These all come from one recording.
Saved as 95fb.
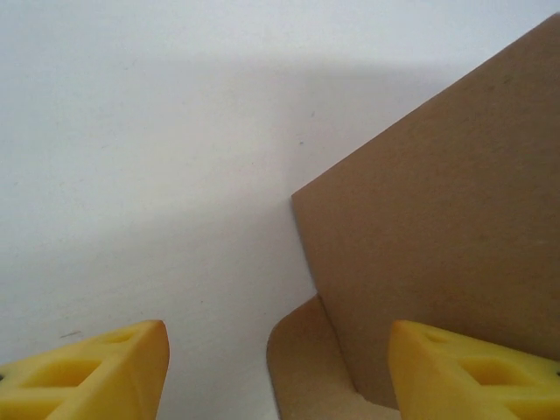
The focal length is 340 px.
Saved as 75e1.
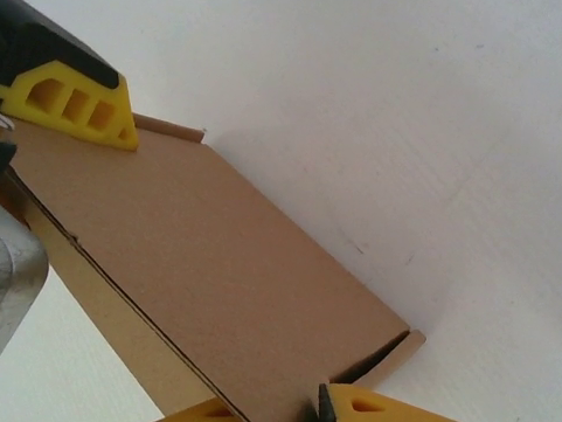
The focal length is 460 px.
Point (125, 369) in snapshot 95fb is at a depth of 70mm.
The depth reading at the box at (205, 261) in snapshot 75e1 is 125mm.
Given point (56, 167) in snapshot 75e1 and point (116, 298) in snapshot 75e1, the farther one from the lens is point (56, 167) in snapshot 75e1.
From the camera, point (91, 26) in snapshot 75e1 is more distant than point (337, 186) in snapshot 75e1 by 89mm.
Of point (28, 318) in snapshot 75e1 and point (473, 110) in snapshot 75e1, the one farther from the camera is point (28, 318) in snapshot 75e1.
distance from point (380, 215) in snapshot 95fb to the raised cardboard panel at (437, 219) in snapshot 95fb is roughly 19mm
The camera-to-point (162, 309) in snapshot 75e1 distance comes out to 95mm.
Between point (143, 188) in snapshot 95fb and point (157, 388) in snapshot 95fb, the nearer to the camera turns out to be point (157, 388) in snapshot 95fb.
